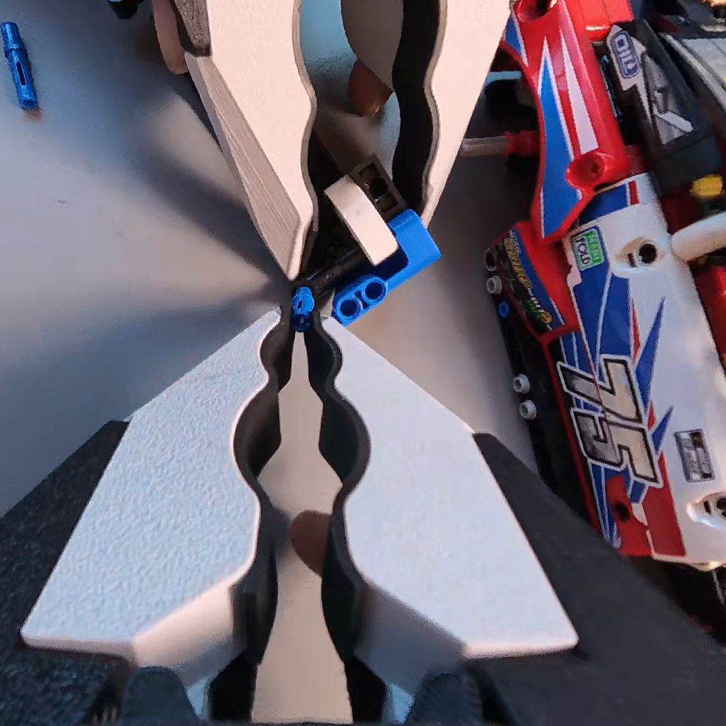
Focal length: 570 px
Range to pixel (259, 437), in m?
0.100 m.
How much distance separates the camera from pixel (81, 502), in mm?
77 mm.
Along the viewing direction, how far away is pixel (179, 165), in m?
0.164 m.
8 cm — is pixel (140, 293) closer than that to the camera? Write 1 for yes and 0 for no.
0
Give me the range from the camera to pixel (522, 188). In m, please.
0.201 m.
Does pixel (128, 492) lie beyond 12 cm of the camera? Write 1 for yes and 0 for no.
0
